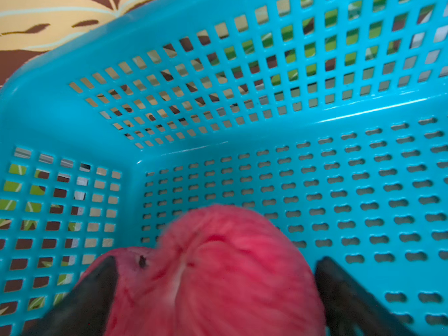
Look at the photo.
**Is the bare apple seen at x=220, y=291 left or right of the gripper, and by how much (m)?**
0.001 to the right

